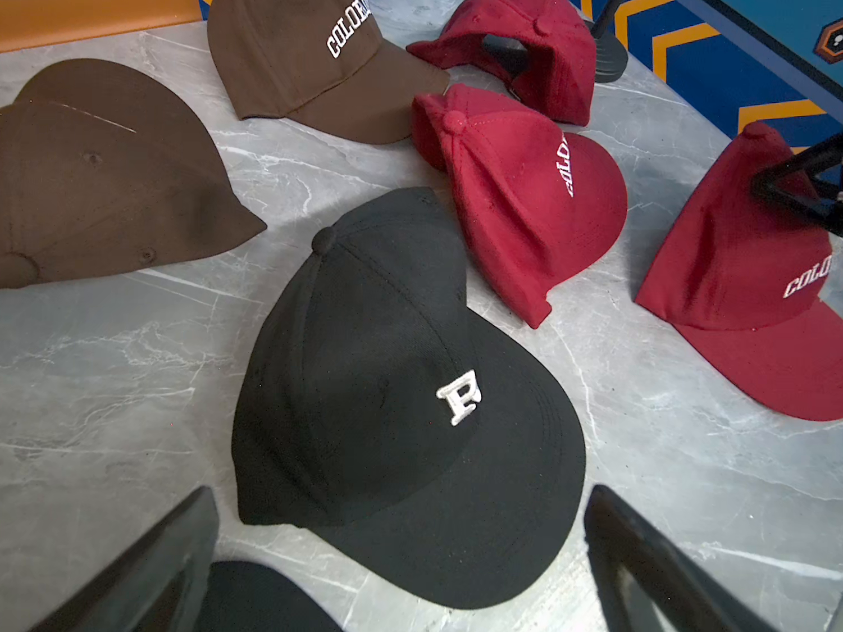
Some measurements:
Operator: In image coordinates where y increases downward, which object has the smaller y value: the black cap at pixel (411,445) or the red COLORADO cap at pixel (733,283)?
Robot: The red COLORADO cap
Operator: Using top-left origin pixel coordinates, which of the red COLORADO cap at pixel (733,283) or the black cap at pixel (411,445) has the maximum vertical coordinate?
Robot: The black cap
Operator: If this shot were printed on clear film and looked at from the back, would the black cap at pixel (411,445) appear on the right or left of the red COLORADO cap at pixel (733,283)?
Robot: Right
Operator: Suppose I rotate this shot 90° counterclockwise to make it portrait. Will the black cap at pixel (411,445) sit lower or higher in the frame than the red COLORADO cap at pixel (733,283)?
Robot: Lower
